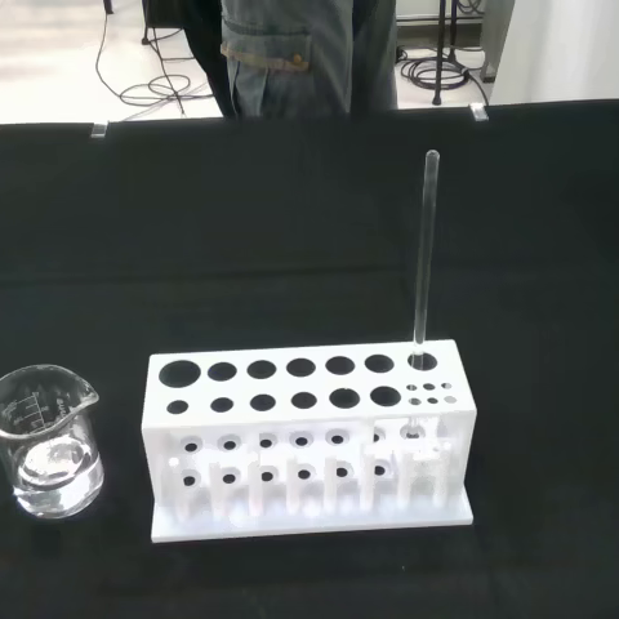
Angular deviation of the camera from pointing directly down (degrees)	49
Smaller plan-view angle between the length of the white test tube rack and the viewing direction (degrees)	86
